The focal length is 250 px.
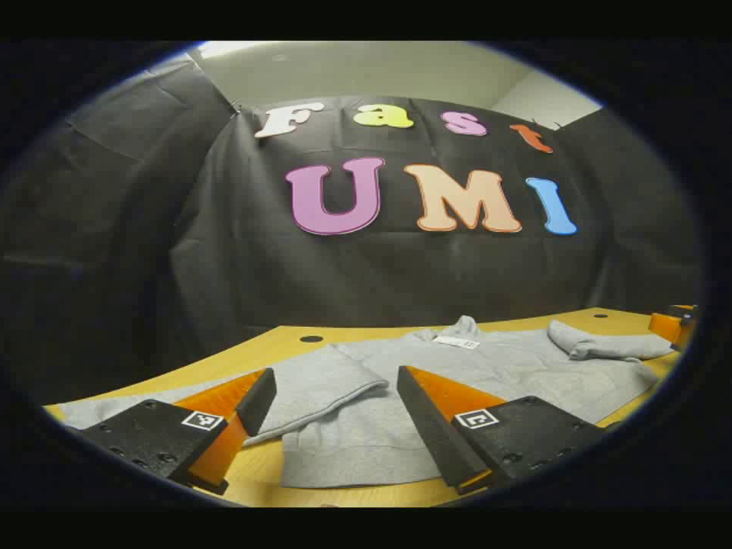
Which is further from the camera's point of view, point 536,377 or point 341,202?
point 341,202

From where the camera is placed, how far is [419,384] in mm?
113

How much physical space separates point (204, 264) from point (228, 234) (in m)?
0.14

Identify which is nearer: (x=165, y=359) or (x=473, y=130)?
(x=165, y=359)

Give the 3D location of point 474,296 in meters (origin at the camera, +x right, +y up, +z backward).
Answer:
(0.319, -0.072, -0.660)

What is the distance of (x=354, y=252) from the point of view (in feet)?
2.40

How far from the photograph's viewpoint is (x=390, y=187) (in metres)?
0.72

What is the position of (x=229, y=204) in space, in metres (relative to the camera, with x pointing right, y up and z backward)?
(-0.463, 0.278, -0.710)

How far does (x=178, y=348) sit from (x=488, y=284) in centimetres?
102.6

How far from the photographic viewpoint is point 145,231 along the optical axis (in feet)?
1.58

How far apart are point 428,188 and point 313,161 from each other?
0.39 m

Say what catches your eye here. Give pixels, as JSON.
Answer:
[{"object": "grey sweatshirt", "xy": [461, 365]}]

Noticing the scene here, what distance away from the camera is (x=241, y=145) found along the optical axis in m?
0.71

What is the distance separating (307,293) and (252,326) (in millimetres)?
222

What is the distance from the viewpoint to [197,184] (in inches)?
26.12

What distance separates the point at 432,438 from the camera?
0.08 meters

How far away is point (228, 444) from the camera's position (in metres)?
0.06

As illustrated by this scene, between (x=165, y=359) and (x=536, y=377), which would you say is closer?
(x=536, y=377)
